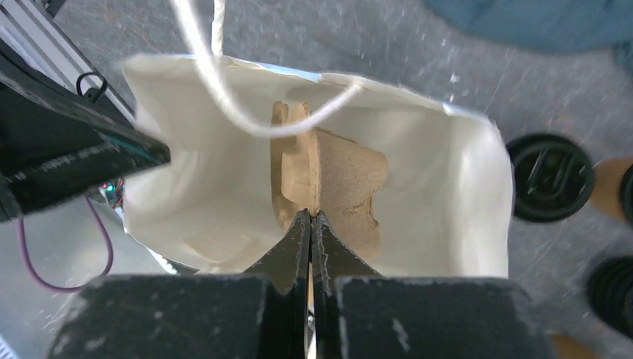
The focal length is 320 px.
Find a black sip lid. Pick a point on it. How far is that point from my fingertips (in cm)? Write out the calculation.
Where the fingertips would meet: at (311, 217), depth ≈ 15.0 cm
Black sip lid: at (554, 181), depth ≈ 29.6 cm
Forward = object depth − fingertip depth = 29.6 − 15.0 = 14.6 cm
Right of the fingertips ≈ 22.4 cm
Down from the fingertips ≈ -1.6 cm
Distance = √(forward² + right² + down²) = √(14.6² + 22.4² + (-1.6)²) = 26.8 cm
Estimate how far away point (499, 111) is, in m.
0.393
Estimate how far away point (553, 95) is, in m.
0.380
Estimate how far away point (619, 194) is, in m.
0.303
